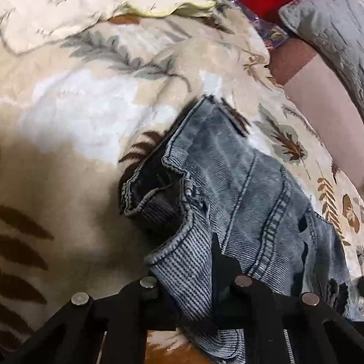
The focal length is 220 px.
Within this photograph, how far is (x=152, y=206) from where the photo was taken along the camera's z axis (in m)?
0.11

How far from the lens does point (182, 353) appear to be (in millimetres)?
113

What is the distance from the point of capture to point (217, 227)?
13.8 cm

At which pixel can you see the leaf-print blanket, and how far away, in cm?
(49, 108), 12.2 cm

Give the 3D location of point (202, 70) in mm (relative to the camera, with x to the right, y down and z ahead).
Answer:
(21, -115, 206)

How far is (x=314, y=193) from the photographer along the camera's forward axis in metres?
0.32

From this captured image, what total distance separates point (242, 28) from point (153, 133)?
51.7 centimetres

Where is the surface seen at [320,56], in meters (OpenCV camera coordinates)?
(0.404, -0.373, 0.478)

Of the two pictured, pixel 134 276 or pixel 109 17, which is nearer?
pixel 134 276

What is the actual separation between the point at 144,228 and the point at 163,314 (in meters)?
0.07

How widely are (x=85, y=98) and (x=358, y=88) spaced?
2.310 ft

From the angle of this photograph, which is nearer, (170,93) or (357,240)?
(170,93)

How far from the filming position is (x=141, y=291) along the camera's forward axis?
7.6 centimetres

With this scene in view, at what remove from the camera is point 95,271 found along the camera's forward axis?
10.8cm

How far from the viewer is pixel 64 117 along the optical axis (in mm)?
128

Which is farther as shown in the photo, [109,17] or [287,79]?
[287,79]

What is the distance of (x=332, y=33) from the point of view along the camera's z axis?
15.73 inches

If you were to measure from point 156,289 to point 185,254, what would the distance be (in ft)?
0.06
